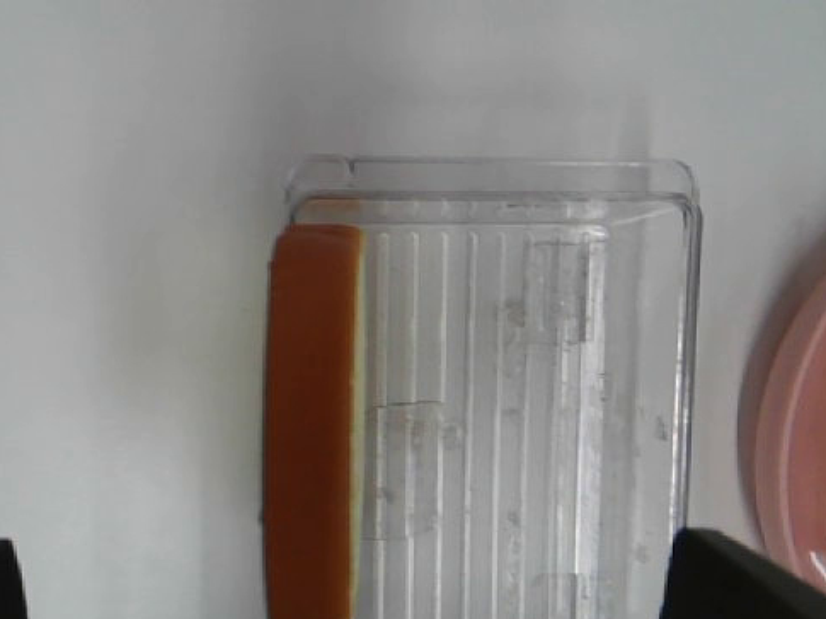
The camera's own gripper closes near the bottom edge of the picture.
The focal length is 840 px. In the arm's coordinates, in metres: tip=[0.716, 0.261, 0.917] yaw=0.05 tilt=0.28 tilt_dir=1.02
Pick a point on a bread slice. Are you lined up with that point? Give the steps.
Bread slice: pixel (314, 444)
Where the gripper would land: (296, 491)
Error right in the image ≈ 0.003 m
Error up in the image ≈ 0.010 m
Image right, in the arm's axes = (cos(yaw), sin(yaw)) = (cos(0.05), sin(0.05)) = (0.999, 0.050)
Image up, in the arm's axes = (-sin(yaw), cos(yaw)) = (-0.050, 0.999)
Move = error right × image right + error up × image up = 0.003 × (0.999, 0.050) + 0.010 × (-0.050, 0.999) = (0.002, 0.010) m
Target = tip + move = (0.716, 0.261) + (0.002, 0.010) = (0.718, 0.271) m
Distance to move = √(0.002² + 0.010²) = 0.010 m
Lined up (within 0.02 m)? 0.010 < 0.02, so yes
